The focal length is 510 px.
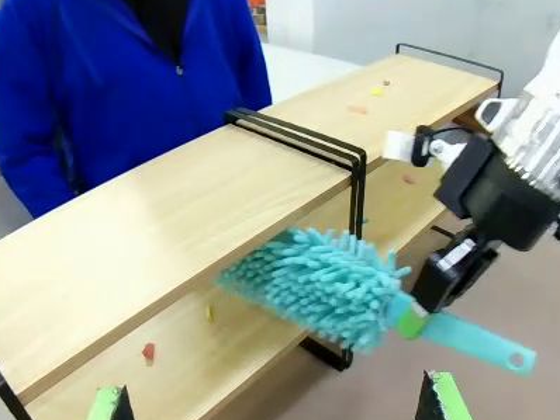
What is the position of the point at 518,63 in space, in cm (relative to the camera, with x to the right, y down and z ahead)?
(165.6, -105.7, 322.1)

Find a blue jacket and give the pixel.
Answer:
(121, 47)

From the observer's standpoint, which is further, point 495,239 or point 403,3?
point 403,3

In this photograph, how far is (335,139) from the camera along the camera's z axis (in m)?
0.562

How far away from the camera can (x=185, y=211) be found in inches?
19.37

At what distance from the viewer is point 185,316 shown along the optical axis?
0.620 metres

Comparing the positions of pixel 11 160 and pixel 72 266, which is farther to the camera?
pixel 11 160

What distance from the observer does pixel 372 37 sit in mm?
2435

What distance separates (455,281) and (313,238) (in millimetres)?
174

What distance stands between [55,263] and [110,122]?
0.381 meters

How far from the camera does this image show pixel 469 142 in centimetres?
39.2

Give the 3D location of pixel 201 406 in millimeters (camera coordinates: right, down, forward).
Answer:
(-84, 210, 514)

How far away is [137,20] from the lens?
73.2 cm

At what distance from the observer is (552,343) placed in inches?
29.50

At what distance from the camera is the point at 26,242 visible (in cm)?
46.4

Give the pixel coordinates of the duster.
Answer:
[318, 284]

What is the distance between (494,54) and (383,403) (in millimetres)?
3276

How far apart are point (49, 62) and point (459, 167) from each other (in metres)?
0.616

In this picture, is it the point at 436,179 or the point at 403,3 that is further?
the point at 403,3
